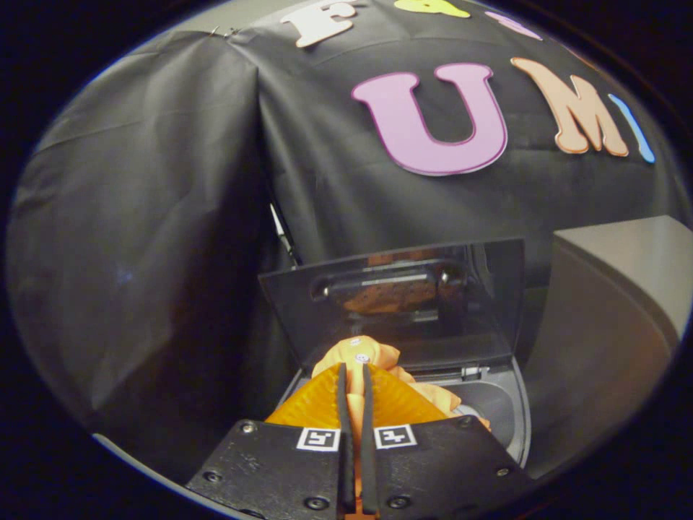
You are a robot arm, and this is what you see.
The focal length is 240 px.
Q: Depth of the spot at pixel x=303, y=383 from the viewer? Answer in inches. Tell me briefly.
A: Along the camera's viewing axis, the spot at pixel x=303, y=383 is 13.7 inches out.
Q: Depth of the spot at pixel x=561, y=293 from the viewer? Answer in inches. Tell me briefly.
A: Along the camera's viewing axis, the spot at pixel x=561, y=293 is 7.4 inches out.
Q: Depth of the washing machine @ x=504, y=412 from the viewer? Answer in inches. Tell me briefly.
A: Along the camera's viewing axis, the washing machine @ x=504, y=412 is 7.5 inches out.
